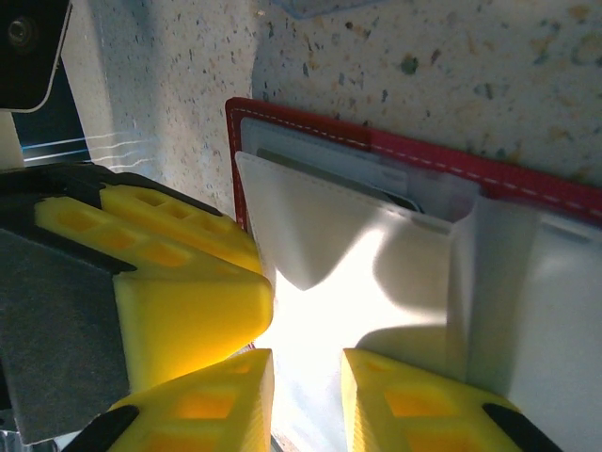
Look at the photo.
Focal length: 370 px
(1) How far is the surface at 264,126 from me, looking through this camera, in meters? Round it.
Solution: About 0.10 meters.
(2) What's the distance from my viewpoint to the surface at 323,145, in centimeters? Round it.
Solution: Roughly 8 centimeters from the viewpoint.
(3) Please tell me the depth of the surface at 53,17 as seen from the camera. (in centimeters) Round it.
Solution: The camera is 10 centimeters from the surface at 53,17.
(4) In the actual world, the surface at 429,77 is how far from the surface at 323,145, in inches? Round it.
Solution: 1 inch or so.
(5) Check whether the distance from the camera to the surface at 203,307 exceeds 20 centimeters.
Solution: No
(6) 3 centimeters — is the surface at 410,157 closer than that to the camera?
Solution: No
